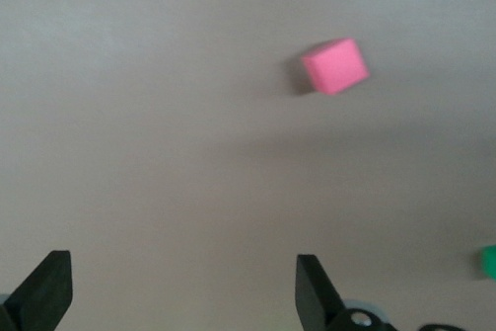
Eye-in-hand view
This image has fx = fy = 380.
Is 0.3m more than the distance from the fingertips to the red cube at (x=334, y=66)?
No
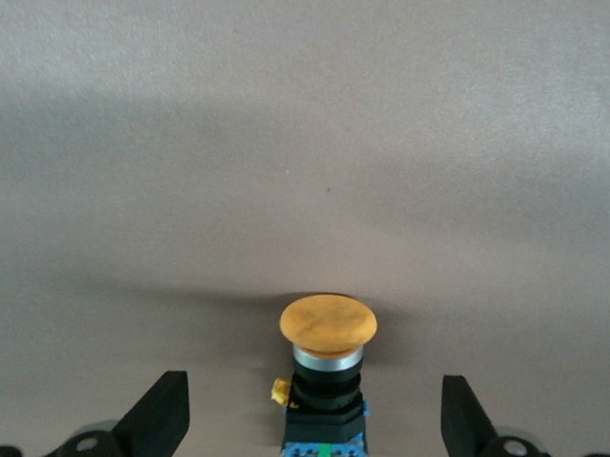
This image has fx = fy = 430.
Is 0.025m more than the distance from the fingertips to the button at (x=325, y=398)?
Yes
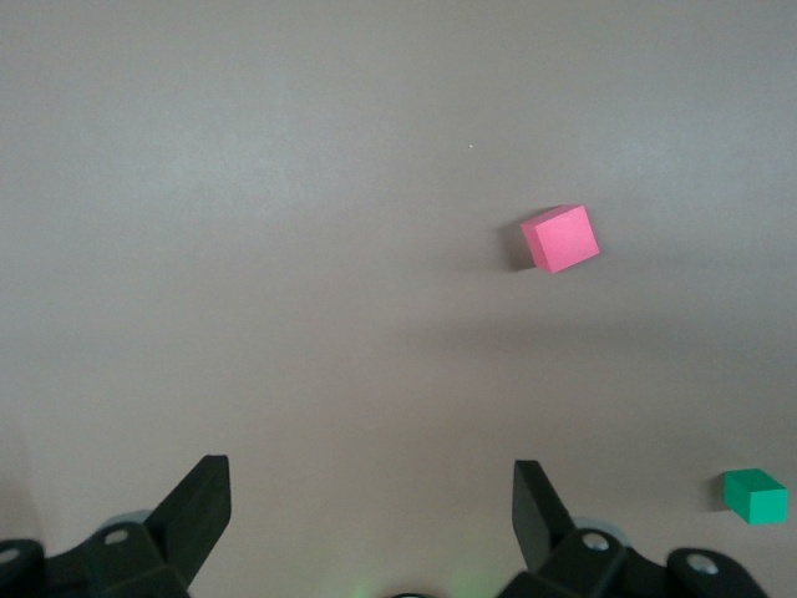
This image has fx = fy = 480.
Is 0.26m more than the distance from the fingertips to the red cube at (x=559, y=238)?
No
